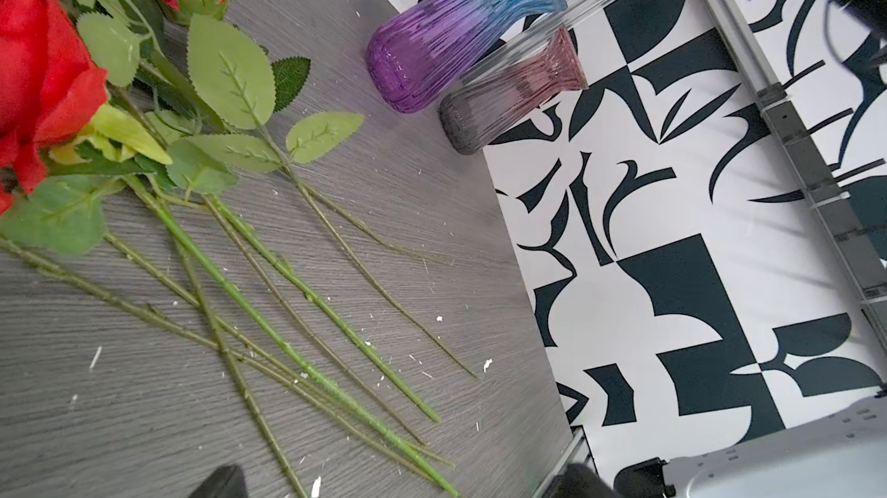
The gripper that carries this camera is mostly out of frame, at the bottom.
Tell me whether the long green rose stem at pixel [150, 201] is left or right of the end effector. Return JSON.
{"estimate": "left"}

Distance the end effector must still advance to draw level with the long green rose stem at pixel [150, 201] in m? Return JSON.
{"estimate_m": 0.134}

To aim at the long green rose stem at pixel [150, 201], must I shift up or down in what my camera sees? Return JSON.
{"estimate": "up"}

